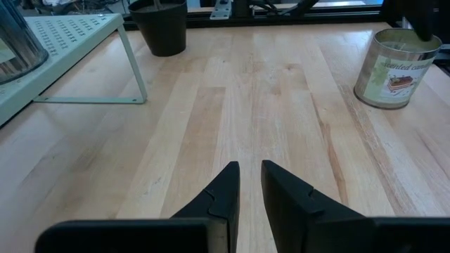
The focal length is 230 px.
sideways move needed to align with the black pot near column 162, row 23? Answer: left: 5.5 inches
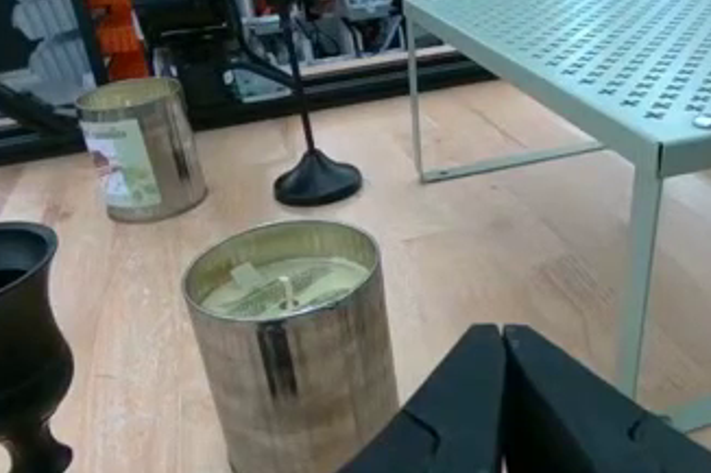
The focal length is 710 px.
sideways move needed to align with the candle jar near column 284, row 284? Answer: left: 2.7 inches
